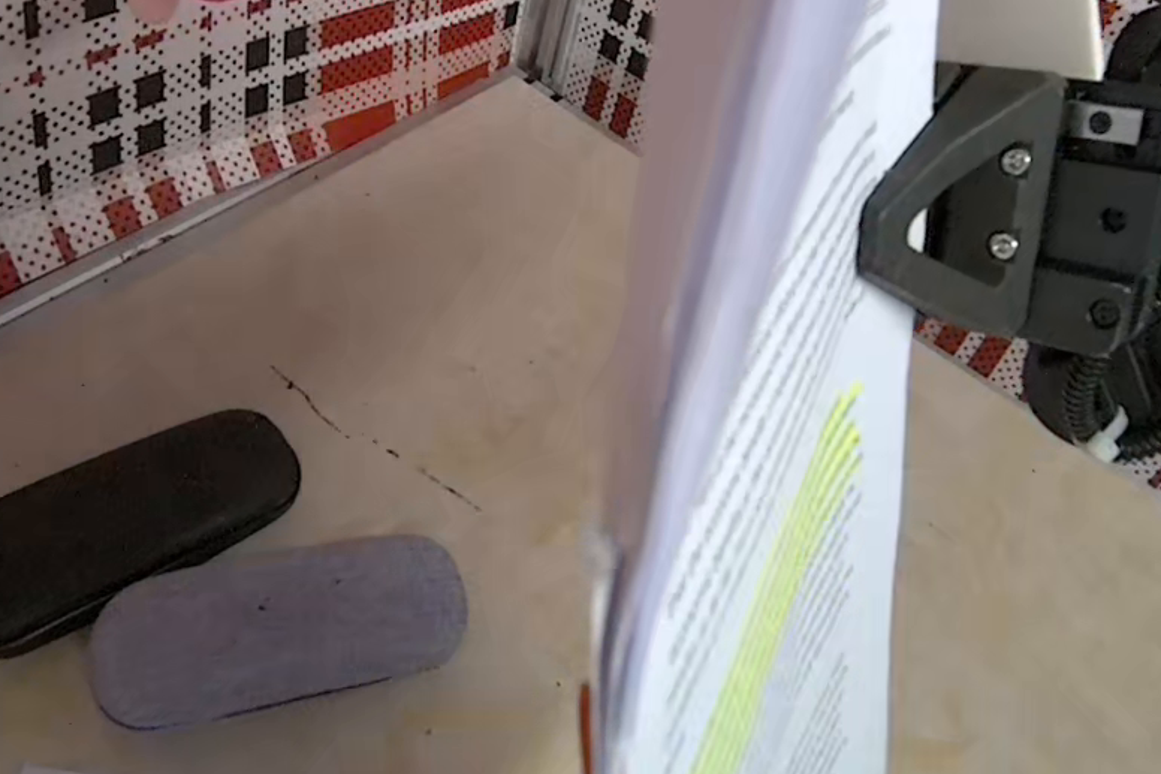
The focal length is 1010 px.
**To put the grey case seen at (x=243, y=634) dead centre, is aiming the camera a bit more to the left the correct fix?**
Yes.

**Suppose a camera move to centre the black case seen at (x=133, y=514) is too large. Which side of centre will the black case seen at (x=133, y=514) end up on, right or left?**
Right.

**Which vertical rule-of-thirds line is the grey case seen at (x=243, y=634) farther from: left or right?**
Right.

